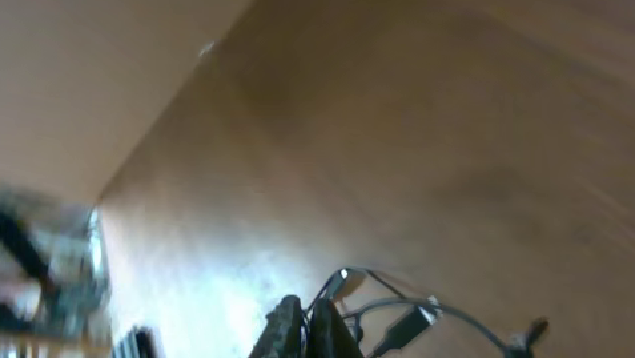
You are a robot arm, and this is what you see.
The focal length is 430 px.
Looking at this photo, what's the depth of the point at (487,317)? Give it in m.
Around 0.351 m.

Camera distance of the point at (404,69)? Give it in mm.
Around 491 mm.

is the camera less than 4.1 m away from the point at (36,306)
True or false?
True.

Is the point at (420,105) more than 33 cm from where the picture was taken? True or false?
True.

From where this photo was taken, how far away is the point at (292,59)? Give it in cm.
Around 62.6 cm.

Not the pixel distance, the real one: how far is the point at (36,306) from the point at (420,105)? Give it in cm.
Around 203.3 cm.

